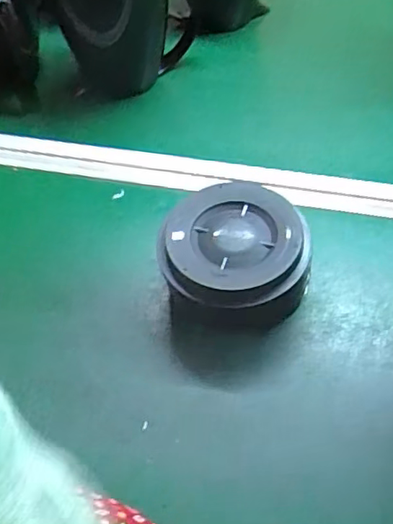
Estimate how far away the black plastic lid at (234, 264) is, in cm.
47.7
